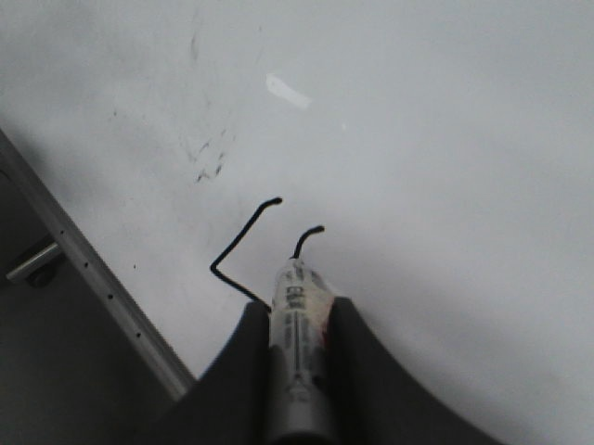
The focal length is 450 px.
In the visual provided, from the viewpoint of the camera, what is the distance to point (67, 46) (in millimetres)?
295

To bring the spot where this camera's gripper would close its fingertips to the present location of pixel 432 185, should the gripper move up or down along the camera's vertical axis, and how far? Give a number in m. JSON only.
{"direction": "up", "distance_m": 0.042}

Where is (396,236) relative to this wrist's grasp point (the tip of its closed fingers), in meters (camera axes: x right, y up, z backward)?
(0.037, 0.022, -0.059)

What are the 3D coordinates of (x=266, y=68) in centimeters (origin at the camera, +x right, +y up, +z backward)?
(-1.5, 6.6, -20.7)

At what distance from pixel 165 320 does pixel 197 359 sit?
0.098 feet

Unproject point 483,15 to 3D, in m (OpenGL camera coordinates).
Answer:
(0.062, 0.067, -0.155)

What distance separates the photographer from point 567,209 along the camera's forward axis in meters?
0.144

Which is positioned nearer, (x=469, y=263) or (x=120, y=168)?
(x=469, y=263)

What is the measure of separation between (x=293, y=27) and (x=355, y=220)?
8.8 cm

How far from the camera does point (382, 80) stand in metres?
0.176

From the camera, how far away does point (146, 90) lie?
254 mm

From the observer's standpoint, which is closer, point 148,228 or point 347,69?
point 347,69

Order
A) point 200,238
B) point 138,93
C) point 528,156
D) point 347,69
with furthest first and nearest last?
1. point 138,93
2. point 200,238
3. point 347,69
4. point 528,156

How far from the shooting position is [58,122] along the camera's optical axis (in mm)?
306

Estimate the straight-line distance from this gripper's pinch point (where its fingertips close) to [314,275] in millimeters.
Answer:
77

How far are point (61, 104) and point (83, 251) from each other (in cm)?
9.9

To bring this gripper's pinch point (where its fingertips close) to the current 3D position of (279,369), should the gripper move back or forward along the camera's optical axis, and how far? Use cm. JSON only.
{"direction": "back", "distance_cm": 2.9}

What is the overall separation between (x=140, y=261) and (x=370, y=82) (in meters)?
0.167

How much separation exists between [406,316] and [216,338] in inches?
4.11

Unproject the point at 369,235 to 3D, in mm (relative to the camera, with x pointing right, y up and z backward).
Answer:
(28, -9, -183)

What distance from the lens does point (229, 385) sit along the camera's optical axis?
2.98 inches

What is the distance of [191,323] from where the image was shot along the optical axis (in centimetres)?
24.3

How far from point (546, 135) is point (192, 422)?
0.445ft

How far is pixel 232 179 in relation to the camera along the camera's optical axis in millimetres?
222

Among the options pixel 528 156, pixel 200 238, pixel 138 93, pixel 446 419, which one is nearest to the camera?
pixel 446 419

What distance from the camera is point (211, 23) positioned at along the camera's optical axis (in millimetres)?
225
